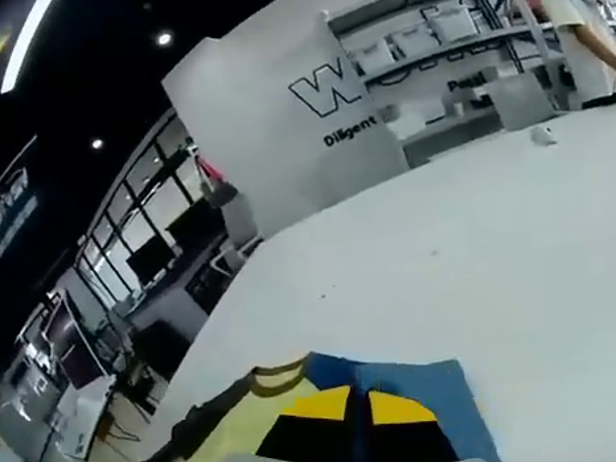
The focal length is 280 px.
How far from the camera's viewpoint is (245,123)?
104.29 inches

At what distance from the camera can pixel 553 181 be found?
40.8 cm

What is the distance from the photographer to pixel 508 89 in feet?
4.538

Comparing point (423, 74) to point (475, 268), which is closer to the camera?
point (475, 268)

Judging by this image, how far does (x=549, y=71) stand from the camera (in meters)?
1.231

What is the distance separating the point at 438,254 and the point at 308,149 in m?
2.379

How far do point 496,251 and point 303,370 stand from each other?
35.7 cm

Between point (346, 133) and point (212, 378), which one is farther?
point (346, 133)

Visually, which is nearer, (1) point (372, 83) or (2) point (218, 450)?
(2) point (218, 450)

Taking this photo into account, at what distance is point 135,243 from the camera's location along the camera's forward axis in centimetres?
424.3

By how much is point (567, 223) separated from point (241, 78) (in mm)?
2892

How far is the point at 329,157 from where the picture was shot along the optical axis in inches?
104.83

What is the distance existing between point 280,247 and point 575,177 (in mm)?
945

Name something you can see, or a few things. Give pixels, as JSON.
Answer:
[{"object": "blue sleeve", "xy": [410, 387]}]

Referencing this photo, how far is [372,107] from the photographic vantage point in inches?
93.64

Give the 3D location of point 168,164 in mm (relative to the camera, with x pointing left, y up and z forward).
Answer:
(2026, 990, 3593)

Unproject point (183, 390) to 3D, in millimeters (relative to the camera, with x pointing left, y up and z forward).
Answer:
(321, -368, 549)

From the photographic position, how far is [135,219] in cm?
408.1
